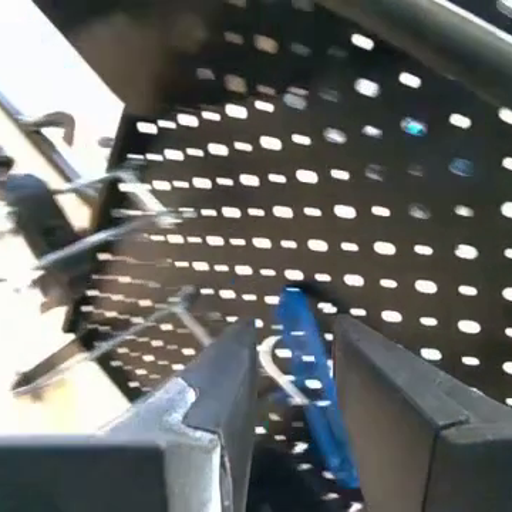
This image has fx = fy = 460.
distance left right from fingers to the blue-handled hex key at [306, 377]? (in centimeters) Round it.

Right 2 centimetres

by how far is the blue-handled hex key at [306, 377] above or below the gripper axis in the wrist cam image
(in centimeters) Round it.

Down 10 centimetres

Teleop check — nudging the hand 20 centimetres forward, would it still be short of the blue-handled hex key at [306, 377]?

No

